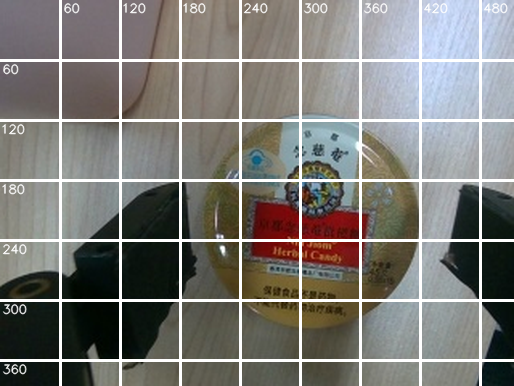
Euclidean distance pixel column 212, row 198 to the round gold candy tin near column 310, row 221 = 0.03 m.
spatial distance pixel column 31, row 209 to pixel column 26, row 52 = 0.09 m.
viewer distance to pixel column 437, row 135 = 0.12 m.
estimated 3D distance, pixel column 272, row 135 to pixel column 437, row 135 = 0.06 m.
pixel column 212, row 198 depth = 0.11 m.
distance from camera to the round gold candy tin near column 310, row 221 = 0.11 m.
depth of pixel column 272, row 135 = 0.11 m.
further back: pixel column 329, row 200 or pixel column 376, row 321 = Pixel column 376, row 321.
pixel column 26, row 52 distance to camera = 0.08 m.
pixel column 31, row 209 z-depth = 0.15 m.
